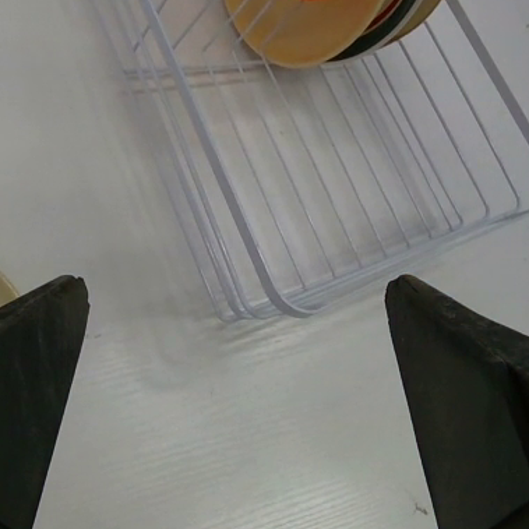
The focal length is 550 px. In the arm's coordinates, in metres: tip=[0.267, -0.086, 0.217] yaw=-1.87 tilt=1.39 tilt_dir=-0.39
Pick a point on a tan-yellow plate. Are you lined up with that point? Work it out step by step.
Tan-yellow plate: pixel (296, 32)
Going straight down, the gripper lands at: (86, 397)
Gap right in the picture: about 0.113 m
Gap up in the picture: about 0.276 m
Picture right, in the arm's axes = (cos(yaw), sin(yaw)) = (cos(-1.87), sin(-1.87)) = (-0.295, -0.956)
Picture up, in the arm's axes = (-sin(yaw), cos(yaw)) = (0.956, -0.295)
Move = gap right * picture right + gap up * picture up = 0.113 * (-0.295, -0.956) + 0.276 * (0.956, -0.295) = (0.231, -0.189) m
New position = tip + move = (0.267, -0.086) + (0.231, -0.189) = (0.498, -0.275) m
Distance to move = sqrt(0.231^2 + (-0.189)^2) = 0.298 m
Lined up (within 0.02 m)? 0.298 >= 0.02, so no
